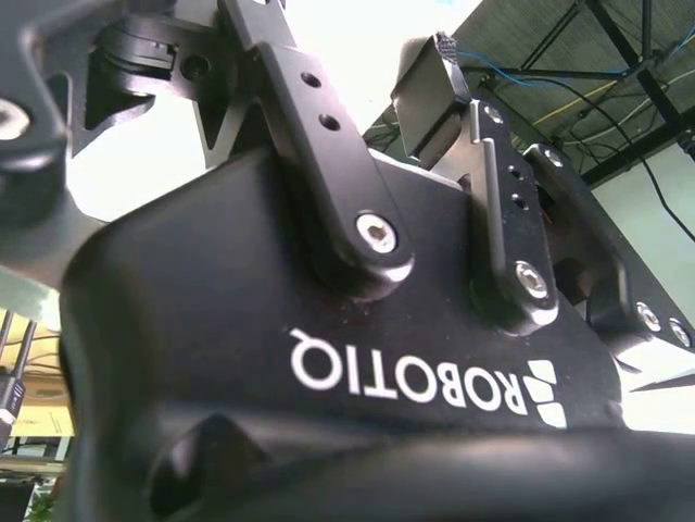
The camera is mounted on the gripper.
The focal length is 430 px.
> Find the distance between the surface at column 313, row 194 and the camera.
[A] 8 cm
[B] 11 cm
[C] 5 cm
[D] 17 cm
A
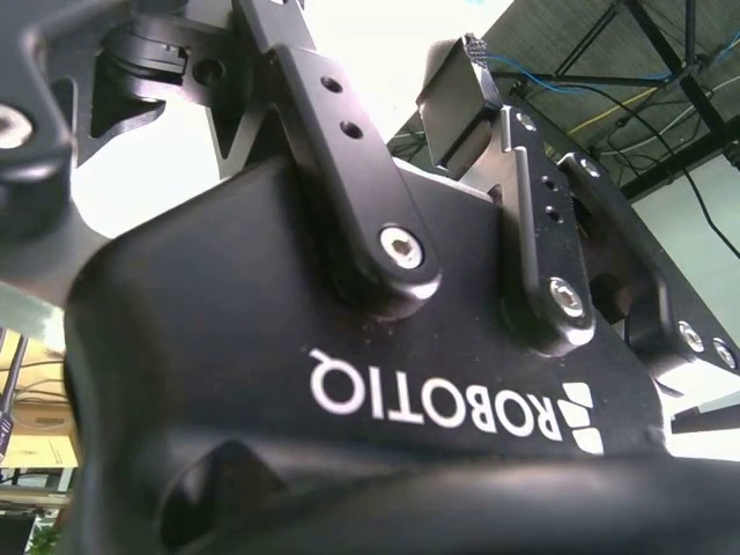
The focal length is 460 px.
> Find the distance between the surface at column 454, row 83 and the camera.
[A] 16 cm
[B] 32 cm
A
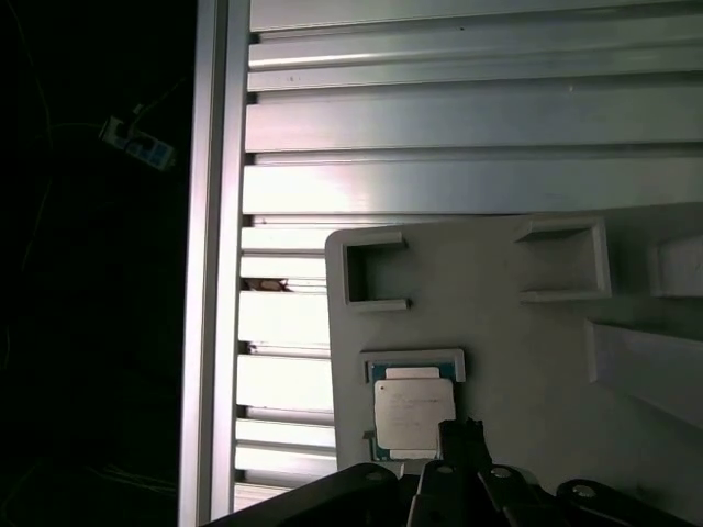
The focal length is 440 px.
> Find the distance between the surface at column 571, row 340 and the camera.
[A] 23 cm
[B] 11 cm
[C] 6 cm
A
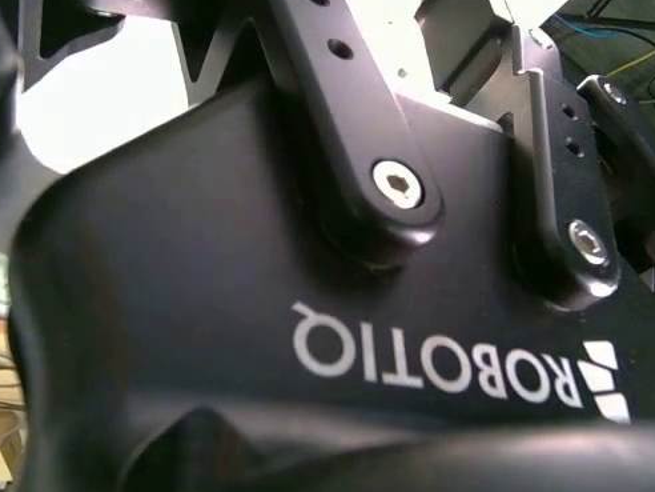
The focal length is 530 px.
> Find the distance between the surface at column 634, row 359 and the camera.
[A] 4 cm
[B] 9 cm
B
